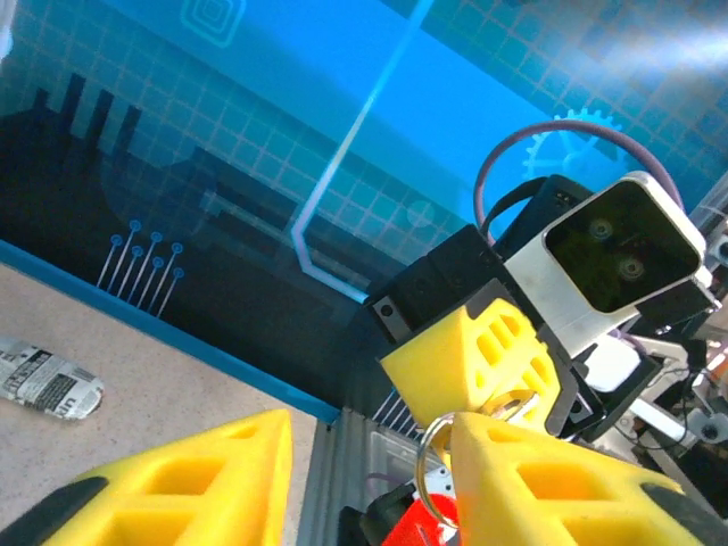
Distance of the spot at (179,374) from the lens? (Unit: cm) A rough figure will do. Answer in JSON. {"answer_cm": 67}
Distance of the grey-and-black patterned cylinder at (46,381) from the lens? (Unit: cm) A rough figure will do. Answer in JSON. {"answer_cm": 50}
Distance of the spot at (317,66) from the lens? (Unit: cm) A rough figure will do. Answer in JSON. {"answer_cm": 62}
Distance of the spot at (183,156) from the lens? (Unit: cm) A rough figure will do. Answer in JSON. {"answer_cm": 67}
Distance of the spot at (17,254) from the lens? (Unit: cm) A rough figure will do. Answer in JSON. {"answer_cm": 72}
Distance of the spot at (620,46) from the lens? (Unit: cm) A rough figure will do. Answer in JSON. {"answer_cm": 60}
